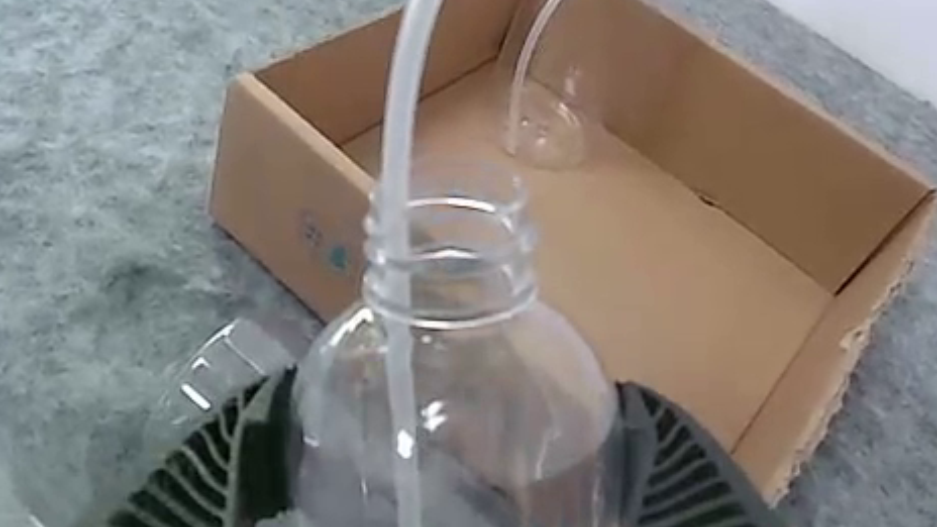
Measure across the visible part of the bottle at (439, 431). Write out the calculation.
True span ≈ 4.0 cm
Endpoints: (297, 433), (618, 429)
Span in pixels = sqrt((618 - 297)^2 + (433 - 429)^2) = 321 px
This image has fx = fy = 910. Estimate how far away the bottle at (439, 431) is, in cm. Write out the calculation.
Distance from the camera = focal length * true span / span in pixels = 910 * 4.0 / 321 = 11.3 cm
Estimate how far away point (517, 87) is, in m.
0.289
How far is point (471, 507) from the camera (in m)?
0.108
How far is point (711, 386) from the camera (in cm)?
25.5
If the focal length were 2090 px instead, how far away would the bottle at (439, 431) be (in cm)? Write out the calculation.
Distance from the camera = focal length * true span / span in pixels = 2090 * 4.0 / 321 = 26.0 cm
